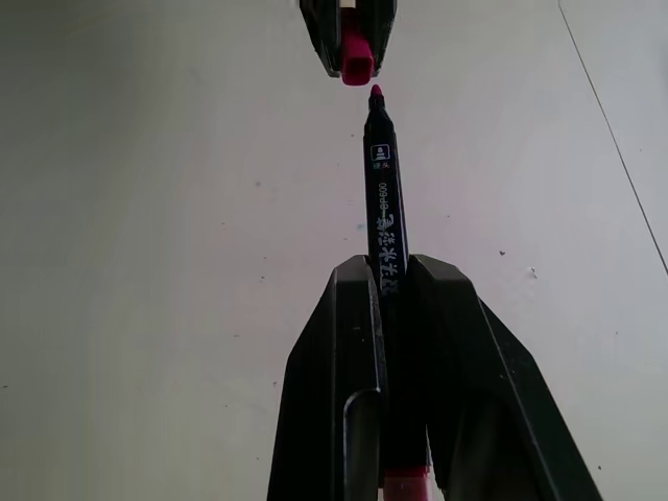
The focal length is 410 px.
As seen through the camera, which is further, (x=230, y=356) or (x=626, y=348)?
(x=626, y=348)

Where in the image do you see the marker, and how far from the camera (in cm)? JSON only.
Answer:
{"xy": [383, 197], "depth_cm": 9.9}

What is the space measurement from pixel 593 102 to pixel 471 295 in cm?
35.1

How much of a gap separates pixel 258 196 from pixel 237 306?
0.191ft

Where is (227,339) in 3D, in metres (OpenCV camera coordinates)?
(-0.044, 0.039, 0.178)

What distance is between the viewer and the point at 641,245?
0.28 m

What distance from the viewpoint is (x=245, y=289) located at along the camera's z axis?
18.9cm

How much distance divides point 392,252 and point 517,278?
0.570 ft

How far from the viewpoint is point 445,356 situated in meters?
0.06

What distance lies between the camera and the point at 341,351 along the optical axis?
63 millimetres

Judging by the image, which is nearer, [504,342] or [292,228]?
[504,342]

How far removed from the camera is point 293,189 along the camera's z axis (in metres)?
0.22

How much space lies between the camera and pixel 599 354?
0.23m

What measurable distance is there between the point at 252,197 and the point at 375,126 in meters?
0.11

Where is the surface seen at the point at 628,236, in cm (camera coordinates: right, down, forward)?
(20.7, -0.9, 28.1)

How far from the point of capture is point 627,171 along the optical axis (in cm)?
29.5

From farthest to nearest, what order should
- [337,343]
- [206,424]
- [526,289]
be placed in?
[526,289] → [206,424] → [337,343]

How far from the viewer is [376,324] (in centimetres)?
6.8
